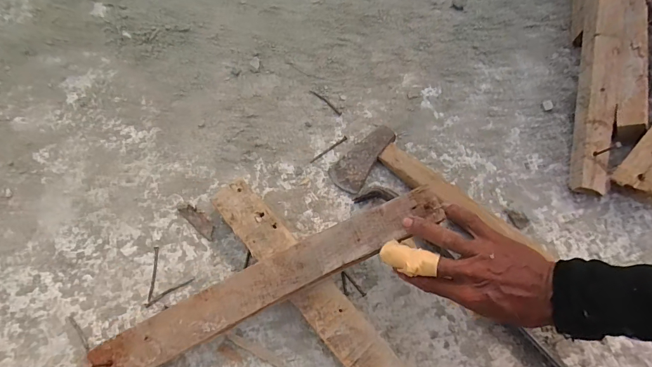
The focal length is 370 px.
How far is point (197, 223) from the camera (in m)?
0.539
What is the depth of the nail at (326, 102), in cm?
62.4
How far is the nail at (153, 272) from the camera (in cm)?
51.6
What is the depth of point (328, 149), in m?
0.585
